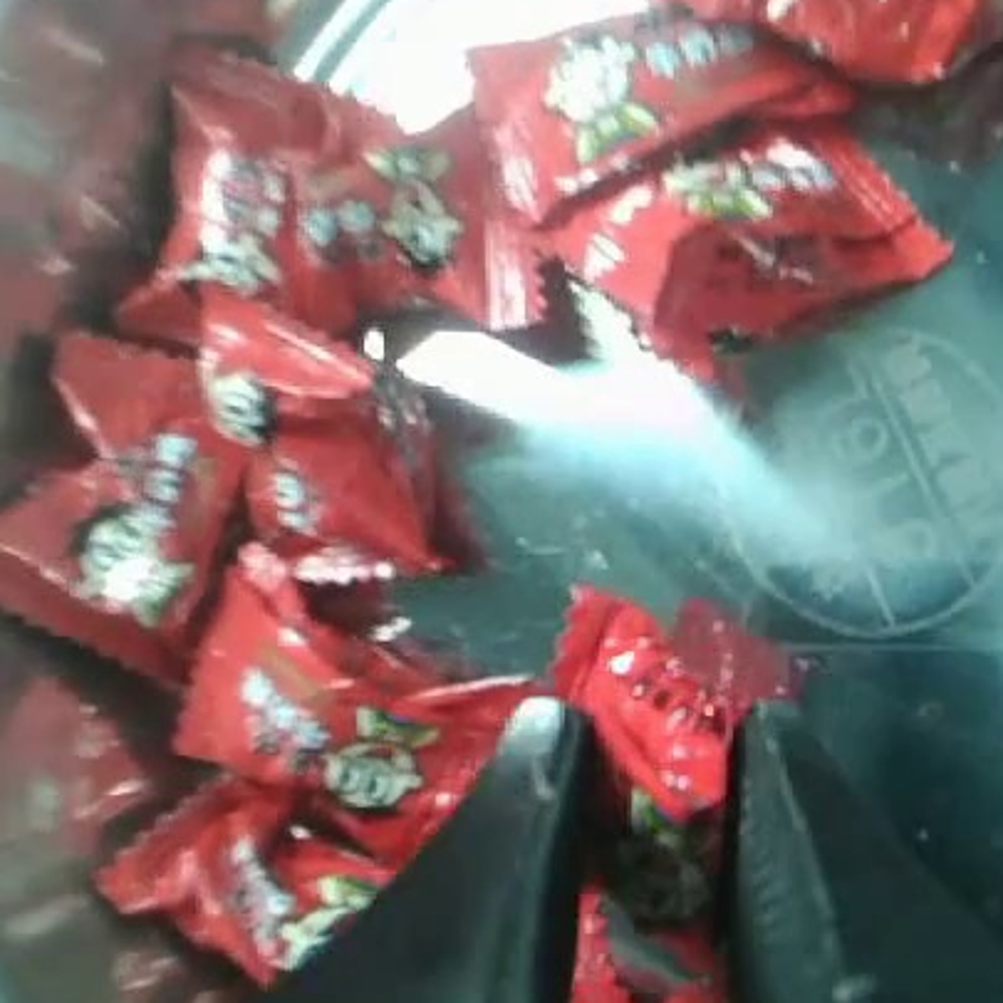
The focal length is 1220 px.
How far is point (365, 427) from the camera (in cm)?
15.0
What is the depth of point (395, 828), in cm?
14.9
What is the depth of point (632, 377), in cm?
15.9
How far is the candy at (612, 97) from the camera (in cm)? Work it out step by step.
Real span ≈ 3.6 cm
Edge pixels: (490, 142), (767, 40)
Span in the image = √((767 - 490)² + (142 - 40)²) = 295 px
Depth = focal length · real span / span in the image = 1220 · 3.6 / 295 = 14.9 cm
